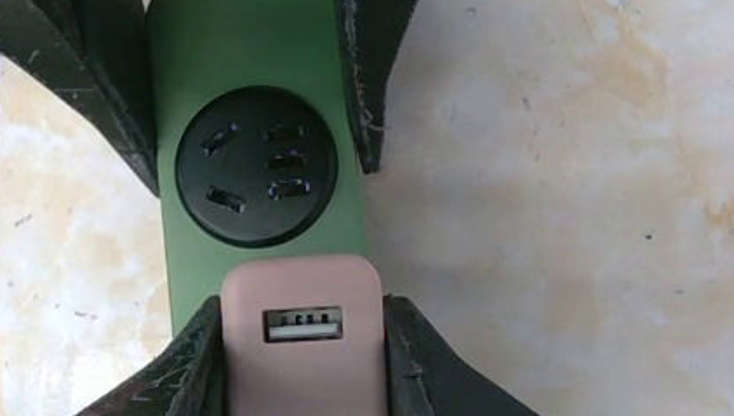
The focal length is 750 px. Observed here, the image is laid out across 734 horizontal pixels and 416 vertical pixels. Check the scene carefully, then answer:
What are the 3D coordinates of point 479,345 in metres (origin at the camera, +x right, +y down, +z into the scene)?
(0.030, 0.037, 0.207)

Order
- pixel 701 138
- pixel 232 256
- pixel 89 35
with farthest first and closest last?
pixel 701 138 > pixel 232 256 > pixel 89 35

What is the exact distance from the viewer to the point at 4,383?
21.6 centimetres

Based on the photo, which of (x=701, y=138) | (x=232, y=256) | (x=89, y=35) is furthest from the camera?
(x=701, y=138)

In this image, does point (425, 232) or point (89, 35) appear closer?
point (89, 35)

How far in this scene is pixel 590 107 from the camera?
203 millimetres

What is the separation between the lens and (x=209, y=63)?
0.172 metres

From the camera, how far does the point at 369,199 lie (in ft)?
0.680

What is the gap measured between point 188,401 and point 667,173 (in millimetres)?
154

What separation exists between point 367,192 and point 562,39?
2.61 inches

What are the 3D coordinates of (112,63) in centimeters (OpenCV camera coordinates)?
(-5.1, -2.9, 14.9)

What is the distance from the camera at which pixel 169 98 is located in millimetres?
172

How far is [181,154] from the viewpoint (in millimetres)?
169

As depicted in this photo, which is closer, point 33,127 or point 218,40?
point 218,40

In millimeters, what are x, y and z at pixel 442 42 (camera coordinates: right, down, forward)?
(20, -45, 205)

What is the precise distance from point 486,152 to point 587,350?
0.197ft

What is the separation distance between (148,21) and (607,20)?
0.118 metres

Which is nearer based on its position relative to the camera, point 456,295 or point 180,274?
point 180,274

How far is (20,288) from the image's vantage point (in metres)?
0.215

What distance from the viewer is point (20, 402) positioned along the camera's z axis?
0.216 meters

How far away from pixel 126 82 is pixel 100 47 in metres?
0.014

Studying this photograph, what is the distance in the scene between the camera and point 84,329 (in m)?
0.214

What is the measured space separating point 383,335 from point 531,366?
0.098 m
